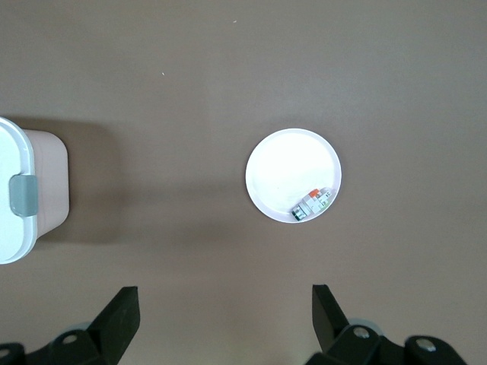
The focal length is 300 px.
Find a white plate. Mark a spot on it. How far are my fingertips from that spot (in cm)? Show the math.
Where the fingertips would meet: at (225, 290), depth ≈ 16.4 cm
White plate: at (294, 163), depth ≈ 57.9 cm
Forward = object depth − fingertip depth = 57.9 − 16.4 = 41.5 cm
Right of the fingertips ≈ 10.8 cm
Down from the fingertips ≈ -10.0 cm
Total distance = √(forward² + right² + down²) = √(41.5² + 10.8² + (-10.0)²) = 44.0 cm
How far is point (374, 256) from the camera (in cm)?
60.6
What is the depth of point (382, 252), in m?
0.604
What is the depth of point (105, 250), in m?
0.628
